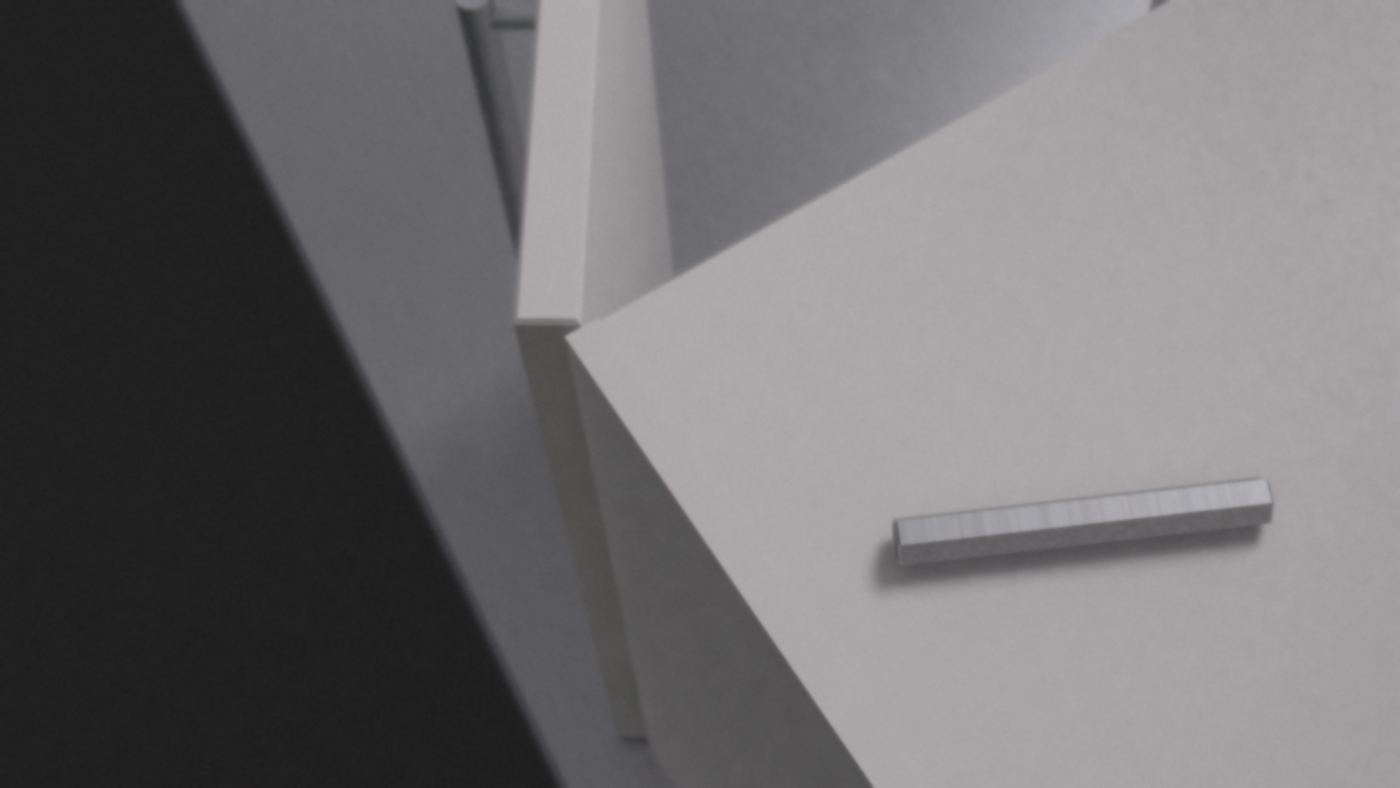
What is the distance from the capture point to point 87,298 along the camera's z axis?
58.13 inches

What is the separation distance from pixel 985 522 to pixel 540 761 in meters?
0.97

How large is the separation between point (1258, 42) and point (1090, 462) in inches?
4.31

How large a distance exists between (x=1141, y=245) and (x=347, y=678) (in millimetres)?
1008

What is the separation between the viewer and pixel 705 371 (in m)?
0.40

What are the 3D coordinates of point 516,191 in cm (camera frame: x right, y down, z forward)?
(-5.8, -6.3, 62.1)

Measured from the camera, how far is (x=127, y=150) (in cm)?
153.5

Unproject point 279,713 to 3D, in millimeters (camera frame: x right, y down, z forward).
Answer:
(-281, 214, 1326)

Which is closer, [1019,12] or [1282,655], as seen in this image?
[1282,655]

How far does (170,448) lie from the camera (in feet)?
4.65

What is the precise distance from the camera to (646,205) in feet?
1.95

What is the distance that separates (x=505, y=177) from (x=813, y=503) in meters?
0.26

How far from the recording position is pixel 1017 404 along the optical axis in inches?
15.49

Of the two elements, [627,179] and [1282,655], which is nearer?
[1282,655]

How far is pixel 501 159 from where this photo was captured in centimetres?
60.5

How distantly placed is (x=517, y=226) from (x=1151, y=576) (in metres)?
0.31

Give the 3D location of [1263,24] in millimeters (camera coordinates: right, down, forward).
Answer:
(123, -81, 433)

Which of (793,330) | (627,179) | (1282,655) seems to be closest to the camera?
(1282,655)

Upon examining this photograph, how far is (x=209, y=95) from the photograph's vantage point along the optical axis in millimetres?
1556

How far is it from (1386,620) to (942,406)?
93 millimetres

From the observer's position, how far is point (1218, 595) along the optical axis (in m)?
0.37

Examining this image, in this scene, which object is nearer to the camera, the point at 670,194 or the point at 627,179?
the point at 627,179

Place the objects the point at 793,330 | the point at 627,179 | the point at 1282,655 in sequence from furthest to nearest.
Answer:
the point at 627,179 > the point at 793,330 > the point at 1282,655
